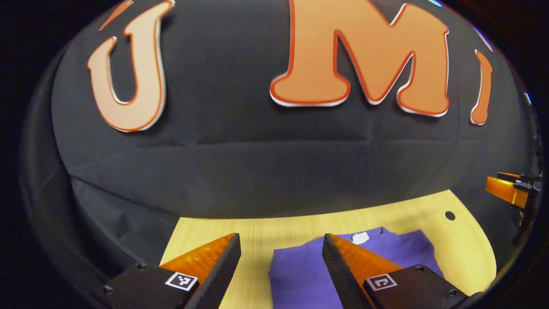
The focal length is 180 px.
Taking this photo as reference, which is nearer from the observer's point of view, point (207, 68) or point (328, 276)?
point (207, 68)

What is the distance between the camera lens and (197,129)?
27.6cm

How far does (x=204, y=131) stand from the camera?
279 mm

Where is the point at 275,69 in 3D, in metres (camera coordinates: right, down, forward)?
(0.000, -0.138, 0.222)

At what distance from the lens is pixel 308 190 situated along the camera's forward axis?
0.379m

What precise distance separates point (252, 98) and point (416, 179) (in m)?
0.476

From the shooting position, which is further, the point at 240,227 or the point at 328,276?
the point at 240,227

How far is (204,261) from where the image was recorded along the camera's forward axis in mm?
89

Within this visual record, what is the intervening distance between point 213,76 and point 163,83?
3.38 inches

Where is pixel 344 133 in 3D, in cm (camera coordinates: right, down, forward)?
(12.2, -4.3, 29.0)

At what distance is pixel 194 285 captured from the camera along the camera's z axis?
5.7cm

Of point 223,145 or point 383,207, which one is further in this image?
point 383,207

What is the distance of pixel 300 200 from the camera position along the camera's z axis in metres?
0.404

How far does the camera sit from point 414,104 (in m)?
0.227

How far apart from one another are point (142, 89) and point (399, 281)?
0.393m

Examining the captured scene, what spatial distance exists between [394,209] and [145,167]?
0.716 meters

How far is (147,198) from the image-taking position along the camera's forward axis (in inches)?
15.50

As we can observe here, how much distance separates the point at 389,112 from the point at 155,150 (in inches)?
17.70

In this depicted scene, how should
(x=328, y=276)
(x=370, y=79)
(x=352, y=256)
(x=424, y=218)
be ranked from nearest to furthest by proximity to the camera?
(x=352, y=256) < (x=370, y=79) < (x=328, y=276) < (x=424, y=218)

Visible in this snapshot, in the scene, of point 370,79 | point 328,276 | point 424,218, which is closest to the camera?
point 370,79

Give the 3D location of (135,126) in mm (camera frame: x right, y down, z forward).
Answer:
(-266, -68, 253)

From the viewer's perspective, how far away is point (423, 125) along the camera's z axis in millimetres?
250

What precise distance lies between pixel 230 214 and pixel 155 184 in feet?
0.735
